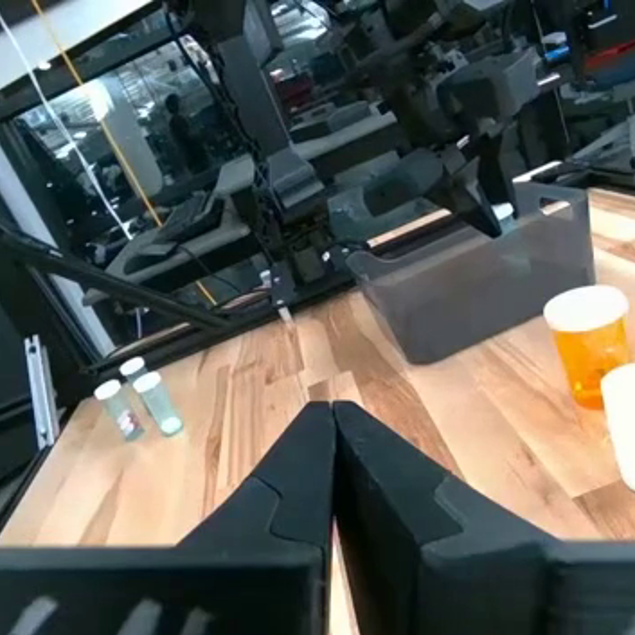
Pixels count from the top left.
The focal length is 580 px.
Operator: To move the white cap at pixel (590,306) toward the middle of the image, do I slide it right or left?
Robot: left
Operator: If this photo were printed and then turned round through a half circle, which side would the grey bin at pixel (452,294) be on, left or right?
Robot: left
Operator: If the camera panned right, would the white cap at pixel (590,306)'s distance from the centre of the view grow?
Robot: no
